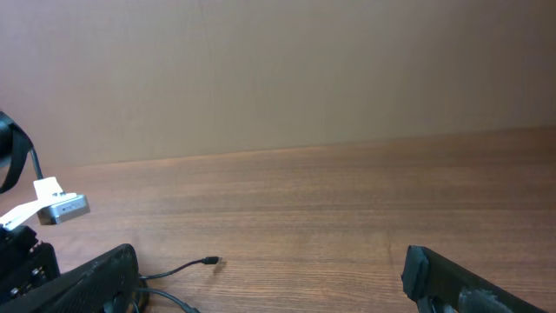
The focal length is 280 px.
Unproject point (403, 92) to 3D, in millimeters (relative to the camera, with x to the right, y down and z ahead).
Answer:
(252, -123, 552)

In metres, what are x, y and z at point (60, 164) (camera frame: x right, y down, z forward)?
(-0.592, 0.026, 0.768)

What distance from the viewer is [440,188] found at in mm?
419

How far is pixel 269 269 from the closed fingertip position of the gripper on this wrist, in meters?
0.256

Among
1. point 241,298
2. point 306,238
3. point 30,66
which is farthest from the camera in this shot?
point 30,66

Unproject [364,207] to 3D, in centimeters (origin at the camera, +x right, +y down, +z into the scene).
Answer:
(12.9, 7.5, 40.7)

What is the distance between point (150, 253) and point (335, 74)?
1.466 ft

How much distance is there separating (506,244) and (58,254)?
593 mm

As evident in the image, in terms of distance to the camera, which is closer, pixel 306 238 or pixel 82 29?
pixel 306 238

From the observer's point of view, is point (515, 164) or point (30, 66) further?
point (30, 66)

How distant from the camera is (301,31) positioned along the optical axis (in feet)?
1.731

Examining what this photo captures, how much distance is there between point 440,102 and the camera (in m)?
0.549

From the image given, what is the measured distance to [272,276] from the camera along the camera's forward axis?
321 mm

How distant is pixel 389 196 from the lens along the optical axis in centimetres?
42.1

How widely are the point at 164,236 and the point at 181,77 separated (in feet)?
1.130

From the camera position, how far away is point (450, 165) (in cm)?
46.9

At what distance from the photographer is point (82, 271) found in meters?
0.070

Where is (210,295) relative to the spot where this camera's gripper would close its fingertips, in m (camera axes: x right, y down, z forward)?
(-0.071, 0.119, 0.215)

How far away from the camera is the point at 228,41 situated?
1.818ft

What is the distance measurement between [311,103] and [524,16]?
381mm

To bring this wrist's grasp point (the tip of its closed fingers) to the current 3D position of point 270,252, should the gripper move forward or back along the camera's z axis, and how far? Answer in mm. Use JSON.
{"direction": "forward", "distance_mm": 260}

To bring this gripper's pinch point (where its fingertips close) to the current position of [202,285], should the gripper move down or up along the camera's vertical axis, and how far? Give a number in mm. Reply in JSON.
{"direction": "down", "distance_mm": 115}

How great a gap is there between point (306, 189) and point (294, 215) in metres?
0.071

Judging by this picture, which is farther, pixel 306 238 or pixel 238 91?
pixel 238 91

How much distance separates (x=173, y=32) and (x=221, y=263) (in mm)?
456

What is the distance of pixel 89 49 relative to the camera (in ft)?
1.977

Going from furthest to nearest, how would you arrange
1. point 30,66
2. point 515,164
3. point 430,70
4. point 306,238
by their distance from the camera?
1. point 30,66
2. point 430,70
3. point 515,164
4. point 306,238
